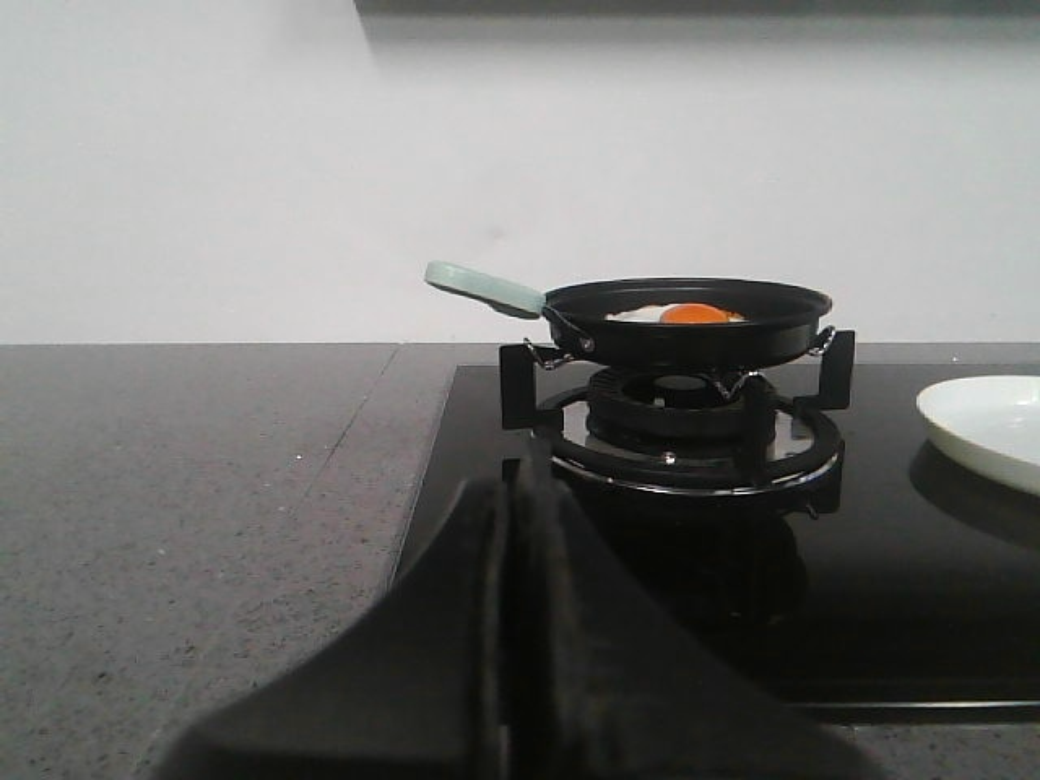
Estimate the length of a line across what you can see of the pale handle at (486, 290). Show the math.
Physical size ≈ 6.3 cm
Opposite edges: (427, 270), (544, 310)
Size in pixels = √((544 - 427)² + (310 - 270)²) = 124 px
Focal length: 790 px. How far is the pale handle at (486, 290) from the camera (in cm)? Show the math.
Distance = focal length × physical size / size in pixels = 790 × 6.3 / 124 = 40.1 cm
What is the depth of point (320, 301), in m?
0.729
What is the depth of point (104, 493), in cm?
41.9
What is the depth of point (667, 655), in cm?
7.2
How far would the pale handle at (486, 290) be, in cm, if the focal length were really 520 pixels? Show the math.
Distance = focal length × physical size / size in pixels = 520 × 6.3 / 124 = 26.4 cm
